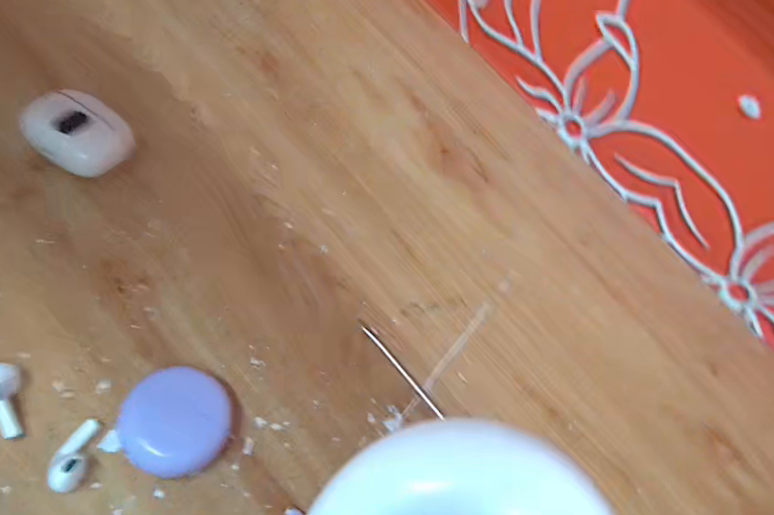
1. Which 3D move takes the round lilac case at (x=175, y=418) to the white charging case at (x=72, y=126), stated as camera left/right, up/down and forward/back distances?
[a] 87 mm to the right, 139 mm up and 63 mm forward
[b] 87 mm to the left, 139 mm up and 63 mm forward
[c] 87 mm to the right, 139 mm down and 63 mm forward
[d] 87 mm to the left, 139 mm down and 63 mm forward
[b] 87 mm to the left, 139 mm up and 63 mm forward
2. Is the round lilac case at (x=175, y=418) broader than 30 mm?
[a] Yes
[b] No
[a] Yes
